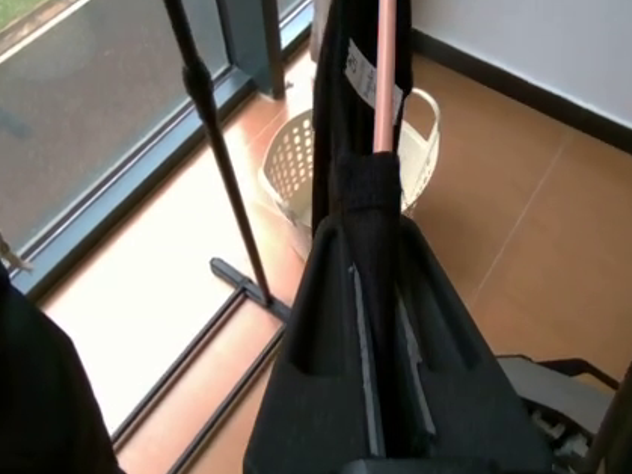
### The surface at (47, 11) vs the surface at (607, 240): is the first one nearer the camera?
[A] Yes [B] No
A

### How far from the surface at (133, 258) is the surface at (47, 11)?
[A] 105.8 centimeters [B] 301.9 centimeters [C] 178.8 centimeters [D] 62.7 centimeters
D

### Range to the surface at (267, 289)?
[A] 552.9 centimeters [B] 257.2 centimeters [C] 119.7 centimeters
C

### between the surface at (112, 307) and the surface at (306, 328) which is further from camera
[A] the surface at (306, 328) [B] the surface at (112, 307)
B

